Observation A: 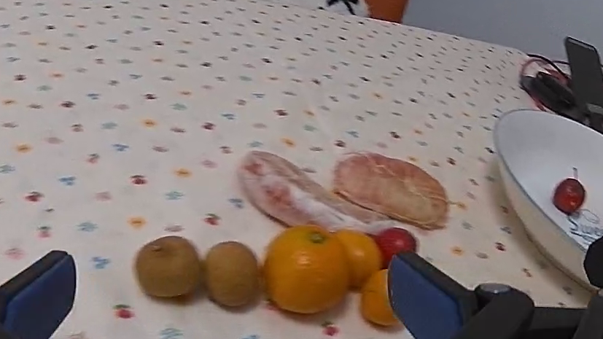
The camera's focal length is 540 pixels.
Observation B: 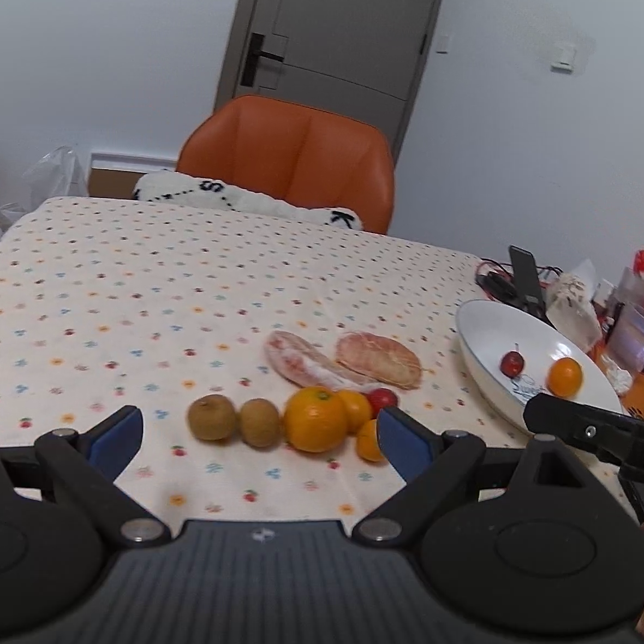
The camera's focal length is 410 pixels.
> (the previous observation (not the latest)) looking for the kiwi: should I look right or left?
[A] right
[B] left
B
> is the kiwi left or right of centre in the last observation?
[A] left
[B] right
A
